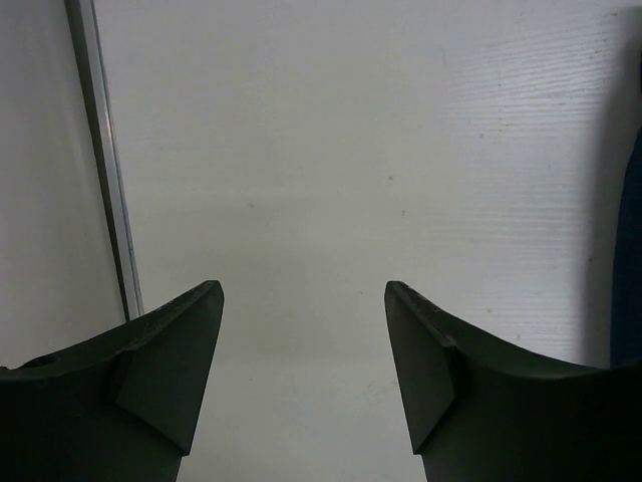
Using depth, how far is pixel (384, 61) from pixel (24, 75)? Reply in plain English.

roughly 0.266 meters

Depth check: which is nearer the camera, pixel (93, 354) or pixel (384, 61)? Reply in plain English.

Pixel (93, 354), it seems.

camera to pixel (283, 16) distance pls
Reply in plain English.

It's about 0.244 meters away.

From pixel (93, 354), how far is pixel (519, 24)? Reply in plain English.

0.260 meters or so.

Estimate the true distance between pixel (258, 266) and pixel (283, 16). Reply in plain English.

I'd say 0.166 meters.

